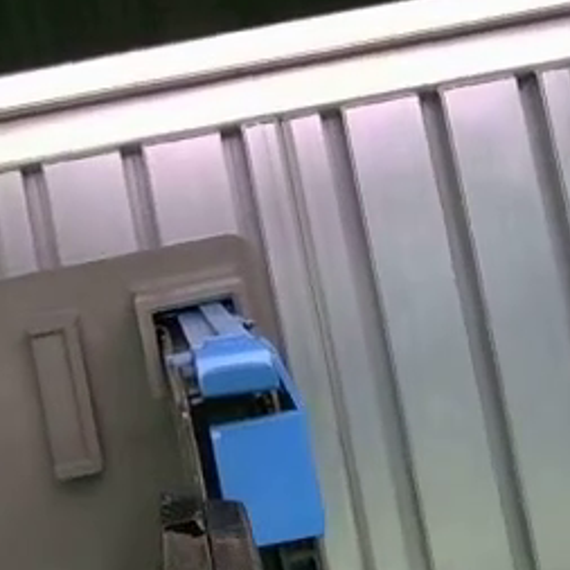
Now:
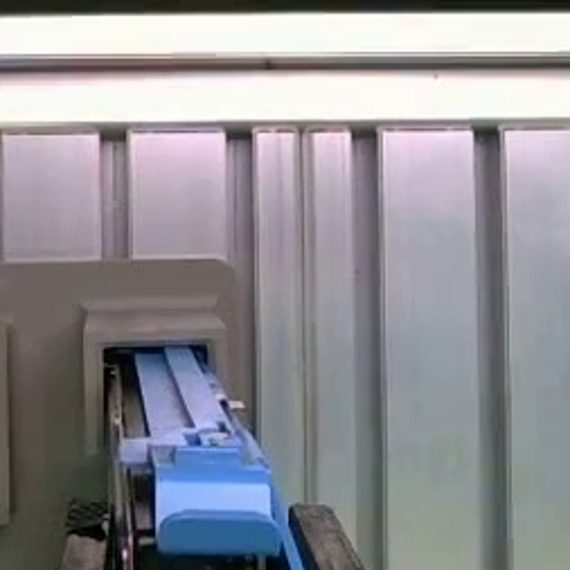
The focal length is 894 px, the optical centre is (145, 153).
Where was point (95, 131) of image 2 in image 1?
[116, 150]
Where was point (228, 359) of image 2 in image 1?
[251, 306]
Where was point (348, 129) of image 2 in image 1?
[316, 112]
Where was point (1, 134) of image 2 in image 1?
[41, 165]
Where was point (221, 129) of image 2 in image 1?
[216, 130]
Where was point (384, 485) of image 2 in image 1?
[397, 393]
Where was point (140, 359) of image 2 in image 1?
[182, 317]
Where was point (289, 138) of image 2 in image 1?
[271, 128]
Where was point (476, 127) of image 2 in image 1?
[420, 92]
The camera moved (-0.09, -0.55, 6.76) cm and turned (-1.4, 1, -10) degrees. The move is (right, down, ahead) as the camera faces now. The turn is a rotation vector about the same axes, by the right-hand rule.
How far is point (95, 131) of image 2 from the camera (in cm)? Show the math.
In image 1: (116, 150)
Lens distortion: small
With the camera's turn undone = (116, 150) rotated by (1.4, -1, 10) degrees = (103, 122)
Shift in y = 122 − 131 = -9 px, too small to triangulate
Estimated depth ≈ 28.2 cm
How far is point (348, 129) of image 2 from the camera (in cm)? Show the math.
In image 1: (316, 112)
Lens distortion: small
With the camera's turn undone = (316, 112) rotated by (1.4, -1, 10) degrees = (307, 119)
Shift in x = 307 − 348 = -41 px
Pixels from centre = 307 − 145 = 162 px
Depth = (focal length × move right − pixels from centre × move ahead) ÷ shift = (894 × (-0.09) − 162 × 6.76) ÷ (-41) = (-80.46 − 1095.12) ÷ (-41) = -1175.58 ÷ (-41) = 28.7 cm
